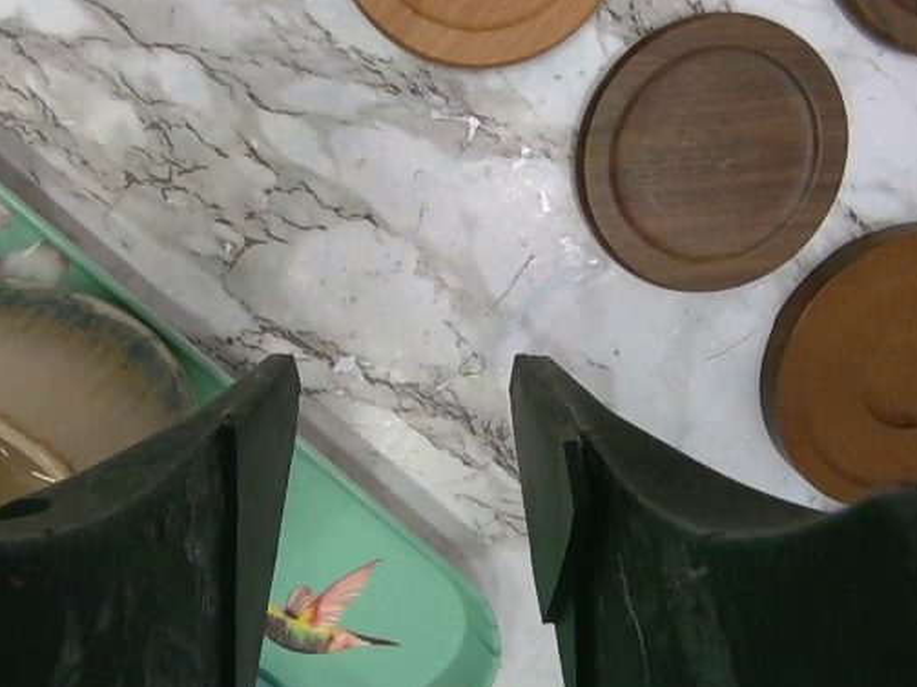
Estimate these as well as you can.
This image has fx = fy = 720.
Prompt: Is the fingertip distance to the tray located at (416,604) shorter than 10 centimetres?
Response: no

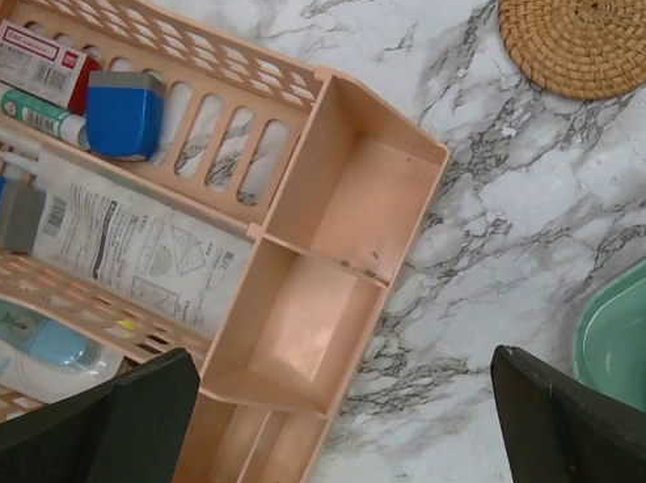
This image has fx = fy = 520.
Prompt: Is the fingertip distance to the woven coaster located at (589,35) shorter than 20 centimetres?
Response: no

